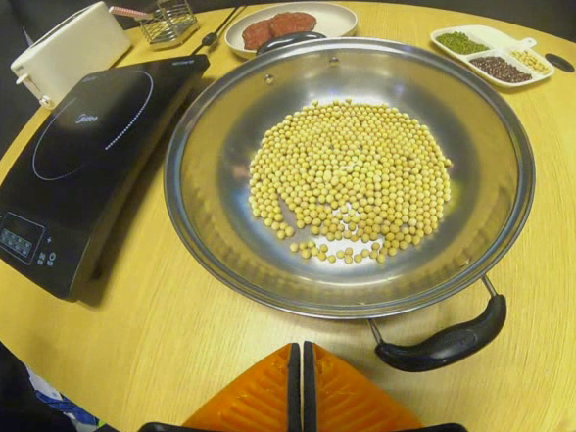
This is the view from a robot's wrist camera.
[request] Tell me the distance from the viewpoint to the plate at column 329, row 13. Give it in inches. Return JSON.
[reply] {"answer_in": 17}
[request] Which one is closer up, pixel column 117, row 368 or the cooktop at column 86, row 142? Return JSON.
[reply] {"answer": "pixel column 117, row 368"}
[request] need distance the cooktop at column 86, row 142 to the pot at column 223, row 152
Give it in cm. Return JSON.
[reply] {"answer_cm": 19}
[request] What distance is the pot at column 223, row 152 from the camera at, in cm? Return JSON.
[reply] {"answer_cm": 27}
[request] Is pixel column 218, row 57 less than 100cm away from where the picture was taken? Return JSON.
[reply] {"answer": true}
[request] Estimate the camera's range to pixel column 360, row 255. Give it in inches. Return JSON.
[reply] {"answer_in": 9}
